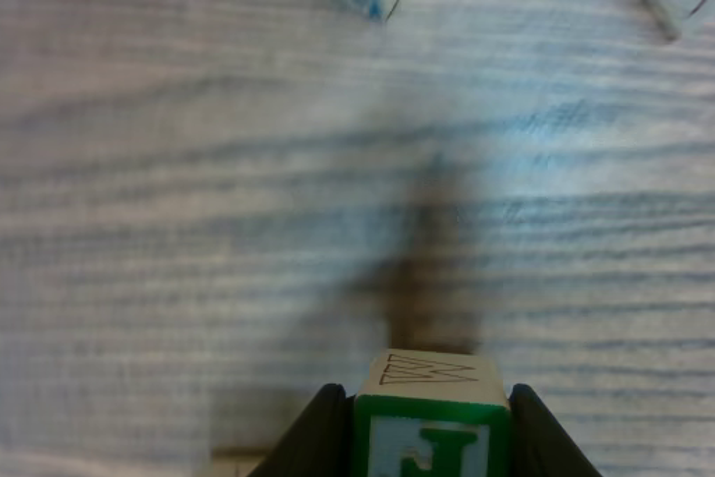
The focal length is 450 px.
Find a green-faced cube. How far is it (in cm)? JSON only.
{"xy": [431, 445], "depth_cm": 8.3}
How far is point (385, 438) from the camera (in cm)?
8.4
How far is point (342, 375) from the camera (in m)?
0.133
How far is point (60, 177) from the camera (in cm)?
13.0
